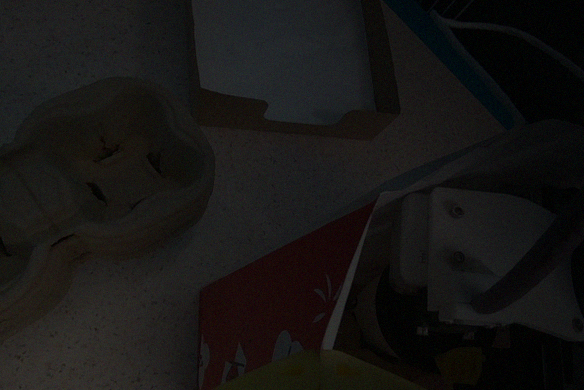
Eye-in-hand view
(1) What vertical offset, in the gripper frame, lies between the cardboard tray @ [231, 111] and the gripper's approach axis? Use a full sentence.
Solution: According to the wrist camera, the cardboard tray @ [231, 111] sits relative to the claw's center line at 1.1 cm up.
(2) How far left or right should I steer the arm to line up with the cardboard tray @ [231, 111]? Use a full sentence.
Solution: The lateral move that lines the hand up with the cardboard tray @ [231, 111] is 8.3 cm left.
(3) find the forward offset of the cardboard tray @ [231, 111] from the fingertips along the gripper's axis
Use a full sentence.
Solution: The gripper's remaining advance to be level with the cardboard tray @ [231, 111] is 29.2 cm.
